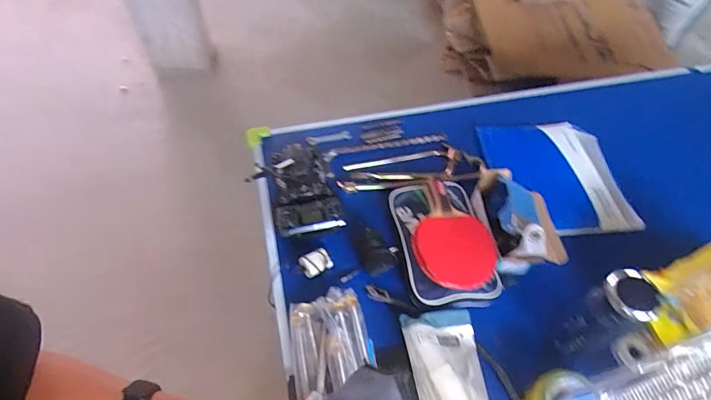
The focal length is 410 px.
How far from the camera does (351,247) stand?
2.704 ft

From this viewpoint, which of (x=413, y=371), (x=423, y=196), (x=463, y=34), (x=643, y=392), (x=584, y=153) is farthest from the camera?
(x=463, y=34)

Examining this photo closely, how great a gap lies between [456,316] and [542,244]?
0.21 m

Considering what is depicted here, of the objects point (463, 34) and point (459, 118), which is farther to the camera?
point (463, 34)

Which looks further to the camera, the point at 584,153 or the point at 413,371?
the point at 584,153

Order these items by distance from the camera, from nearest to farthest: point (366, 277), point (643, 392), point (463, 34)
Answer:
point (643, 392) < point (366, 277) < point (463, 34)

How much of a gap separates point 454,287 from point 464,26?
1.68 m

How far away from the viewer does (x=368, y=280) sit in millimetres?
792

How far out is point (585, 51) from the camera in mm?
1866

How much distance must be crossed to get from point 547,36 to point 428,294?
166.1cm

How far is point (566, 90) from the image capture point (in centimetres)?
110.5

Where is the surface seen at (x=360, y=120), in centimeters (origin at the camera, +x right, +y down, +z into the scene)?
(1.2, -20.2, 104.8)

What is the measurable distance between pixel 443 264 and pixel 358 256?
166mm

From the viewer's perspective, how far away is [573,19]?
73.47 inches

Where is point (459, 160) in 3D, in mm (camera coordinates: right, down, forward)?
(239, -91, 947)

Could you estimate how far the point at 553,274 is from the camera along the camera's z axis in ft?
3.53

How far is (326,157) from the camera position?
3.007ft

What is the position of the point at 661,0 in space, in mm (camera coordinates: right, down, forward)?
(1589, -1037, 2134)

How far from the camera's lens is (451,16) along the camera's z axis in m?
2.03

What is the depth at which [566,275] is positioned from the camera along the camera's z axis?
1076 mm

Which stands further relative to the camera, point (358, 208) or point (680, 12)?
point (680, 12)

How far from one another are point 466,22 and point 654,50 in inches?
32.89

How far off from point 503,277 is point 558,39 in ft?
5.04
